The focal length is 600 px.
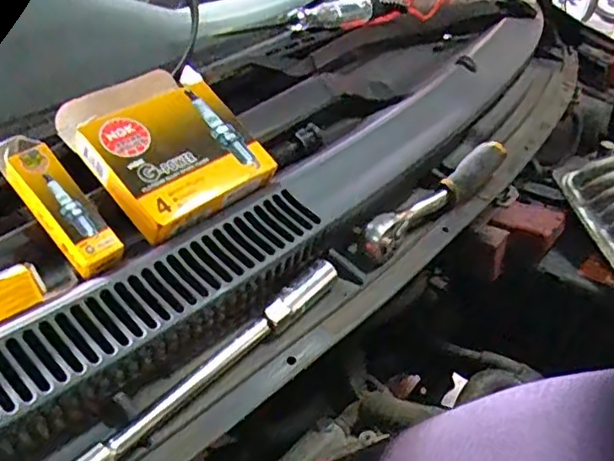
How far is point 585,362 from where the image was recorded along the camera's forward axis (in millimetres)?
561

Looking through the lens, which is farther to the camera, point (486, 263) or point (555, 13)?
point (555, 13)

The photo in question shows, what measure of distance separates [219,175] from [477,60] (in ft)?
1.150

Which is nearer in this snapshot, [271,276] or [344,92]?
[271,276]

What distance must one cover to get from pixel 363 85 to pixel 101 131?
10.43 inches

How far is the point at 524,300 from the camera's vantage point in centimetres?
57.2

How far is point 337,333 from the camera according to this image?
0.398 meters

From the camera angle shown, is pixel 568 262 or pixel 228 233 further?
pixel 568 262

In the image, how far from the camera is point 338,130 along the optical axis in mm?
575

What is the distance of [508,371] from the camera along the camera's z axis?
1.959ft

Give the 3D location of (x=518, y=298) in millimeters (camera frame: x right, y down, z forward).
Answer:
(202, 65, 576)

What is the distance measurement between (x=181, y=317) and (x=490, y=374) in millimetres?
357

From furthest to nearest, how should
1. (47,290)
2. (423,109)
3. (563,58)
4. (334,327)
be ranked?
(563,58) > (423,109) > (334,327) > (47,290)

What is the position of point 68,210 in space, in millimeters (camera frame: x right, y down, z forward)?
(-143, -12, 362)

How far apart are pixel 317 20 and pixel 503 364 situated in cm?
39.1

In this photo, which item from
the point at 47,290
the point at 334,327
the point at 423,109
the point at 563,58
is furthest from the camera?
the point at 563,58

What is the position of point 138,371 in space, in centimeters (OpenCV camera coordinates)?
(-9.6, 8.1, 34.4)

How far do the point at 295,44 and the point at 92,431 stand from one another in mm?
392

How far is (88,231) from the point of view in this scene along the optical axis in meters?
0.358

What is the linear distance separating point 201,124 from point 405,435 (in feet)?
0.801

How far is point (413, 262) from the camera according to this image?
45.0cm

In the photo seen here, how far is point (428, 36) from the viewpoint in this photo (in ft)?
2.287

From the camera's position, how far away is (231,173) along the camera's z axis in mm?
412
